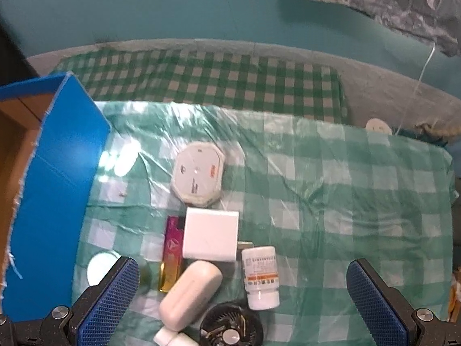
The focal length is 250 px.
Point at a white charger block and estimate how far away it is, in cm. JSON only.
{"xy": [211, 230], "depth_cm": 22.9}
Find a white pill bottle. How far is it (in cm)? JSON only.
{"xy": [260, 261], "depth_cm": 22.0}
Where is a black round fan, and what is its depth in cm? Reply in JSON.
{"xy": [231, 329], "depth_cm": 19.8}
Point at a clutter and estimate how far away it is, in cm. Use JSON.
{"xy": [188, 298], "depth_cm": 19.9}
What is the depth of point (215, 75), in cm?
73.7
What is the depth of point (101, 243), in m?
0.246
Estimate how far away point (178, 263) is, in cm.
23.4
